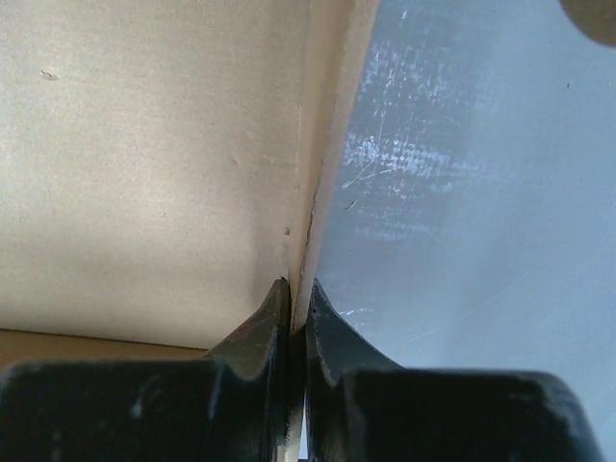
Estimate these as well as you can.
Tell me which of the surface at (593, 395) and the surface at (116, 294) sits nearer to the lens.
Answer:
The surface at (116, 294).
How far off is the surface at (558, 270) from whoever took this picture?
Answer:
About 16.6 cm.
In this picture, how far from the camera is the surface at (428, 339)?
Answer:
About 18.1 cm.
